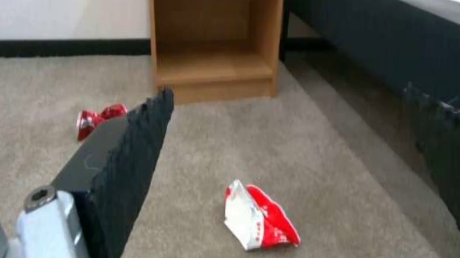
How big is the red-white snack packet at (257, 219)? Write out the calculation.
Real span ≈ 10.0 cm
Opposite edges: (236, 236), (277, 204)
Apparent span = √((277 - 236)² + (236 - 204)²) = 52 px
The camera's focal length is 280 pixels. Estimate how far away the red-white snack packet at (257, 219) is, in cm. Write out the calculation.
Distance from the camera = focal length · real span / apparent span = 280 · 10.0 / 52 = 53.8 cm
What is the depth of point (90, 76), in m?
0.946
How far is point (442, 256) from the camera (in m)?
0.578
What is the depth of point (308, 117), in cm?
91.6
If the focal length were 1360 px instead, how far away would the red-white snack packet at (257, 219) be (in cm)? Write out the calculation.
Distance from the camera = focal length · real span / apparent span = 1360 · 10.0 / 52 = 261.5 cm
